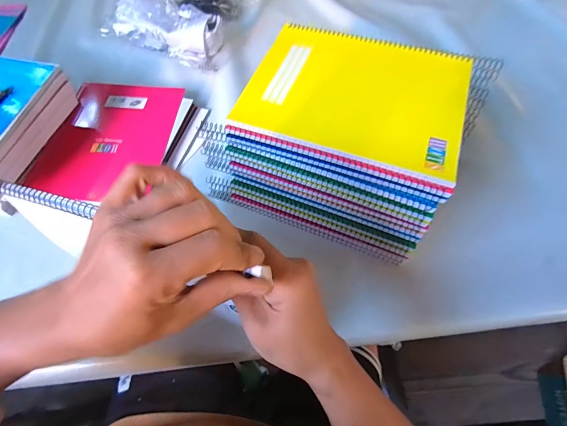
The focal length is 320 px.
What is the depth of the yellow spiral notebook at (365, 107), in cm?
38.4
